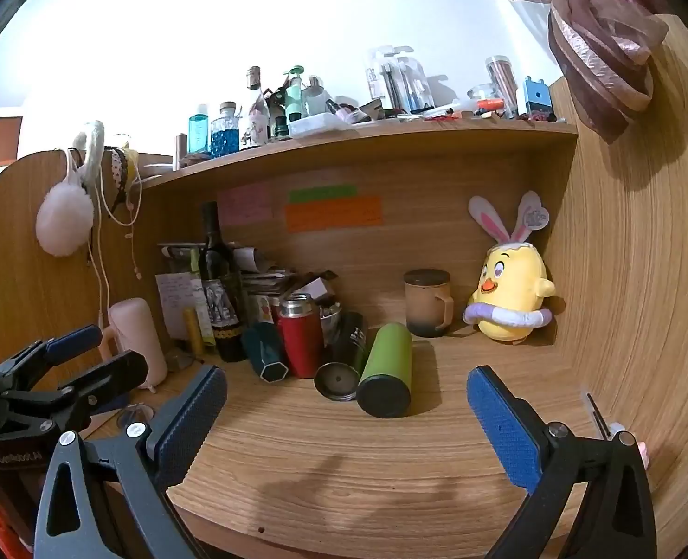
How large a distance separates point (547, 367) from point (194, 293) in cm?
64.5

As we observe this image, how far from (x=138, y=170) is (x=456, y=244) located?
0.656m

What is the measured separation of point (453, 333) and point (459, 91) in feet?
1.685

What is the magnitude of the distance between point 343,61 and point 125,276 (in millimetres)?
640

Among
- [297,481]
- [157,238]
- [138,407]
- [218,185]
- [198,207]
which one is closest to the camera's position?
[297,481]

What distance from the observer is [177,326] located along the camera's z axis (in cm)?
54.2

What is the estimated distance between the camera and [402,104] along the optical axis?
467 millimetres

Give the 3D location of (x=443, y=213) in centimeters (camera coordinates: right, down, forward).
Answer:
(20.0, -13.5, 54.5)

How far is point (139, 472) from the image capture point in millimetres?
45

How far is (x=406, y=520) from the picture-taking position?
6.99 inches

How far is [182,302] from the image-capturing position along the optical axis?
0.529 metres

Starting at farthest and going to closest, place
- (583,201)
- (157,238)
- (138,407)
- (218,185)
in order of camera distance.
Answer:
(218,185) > (157,238) > (138,407) > (583,201)

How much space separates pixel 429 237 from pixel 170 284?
1.785ft

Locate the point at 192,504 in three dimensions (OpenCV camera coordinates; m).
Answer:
(-0.154, 0.224, 0.191)

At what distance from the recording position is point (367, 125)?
33.3 cm

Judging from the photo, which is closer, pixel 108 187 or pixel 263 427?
pixel 263 427

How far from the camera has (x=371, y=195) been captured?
56.5cm

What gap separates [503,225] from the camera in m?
0.518

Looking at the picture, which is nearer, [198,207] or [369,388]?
[369,388]

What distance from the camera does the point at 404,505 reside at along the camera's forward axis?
0.636 ft

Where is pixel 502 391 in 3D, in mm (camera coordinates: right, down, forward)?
(55, 38, 82)

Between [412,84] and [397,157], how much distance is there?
0.523ft

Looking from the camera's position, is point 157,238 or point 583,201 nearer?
point 583,201
